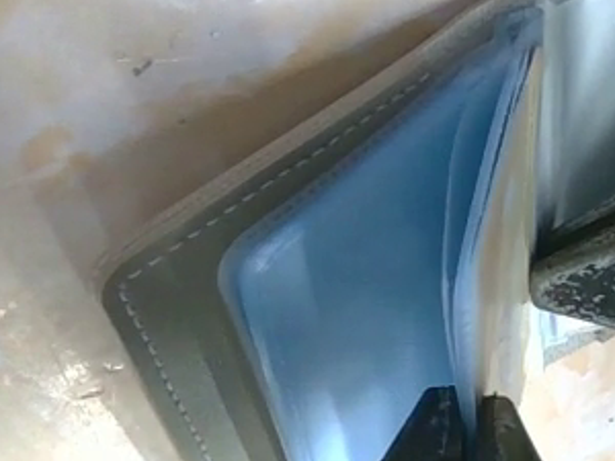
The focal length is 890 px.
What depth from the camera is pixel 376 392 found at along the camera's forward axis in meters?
0.165

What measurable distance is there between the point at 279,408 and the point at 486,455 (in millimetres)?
56

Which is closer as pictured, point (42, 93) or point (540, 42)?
point (42, 93)

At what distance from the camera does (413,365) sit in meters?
0.166

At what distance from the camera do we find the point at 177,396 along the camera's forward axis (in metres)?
0.153

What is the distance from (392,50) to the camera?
5.53 inches

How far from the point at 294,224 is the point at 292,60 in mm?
25

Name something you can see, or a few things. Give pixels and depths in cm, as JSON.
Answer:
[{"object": "grey cover", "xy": [179, 326], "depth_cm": 14.5}]

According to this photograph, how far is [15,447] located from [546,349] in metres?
0.119

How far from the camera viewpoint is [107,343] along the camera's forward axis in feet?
0.469

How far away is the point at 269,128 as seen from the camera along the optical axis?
0.136 meters

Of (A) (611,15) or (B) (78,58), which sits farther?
(A) (611,15)

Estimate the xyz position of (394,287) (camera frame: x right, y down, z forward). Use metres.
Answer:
(0.016, 0.010, 0.156)

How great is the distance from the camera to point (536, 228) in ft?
0.566

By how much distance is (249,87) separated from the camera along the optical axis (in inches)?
5.16

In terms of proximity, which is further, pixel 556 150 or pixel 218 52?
pixel 556 150

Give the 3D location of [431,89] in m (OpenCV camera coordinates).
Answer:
(0.021, -0.023, 0.145)
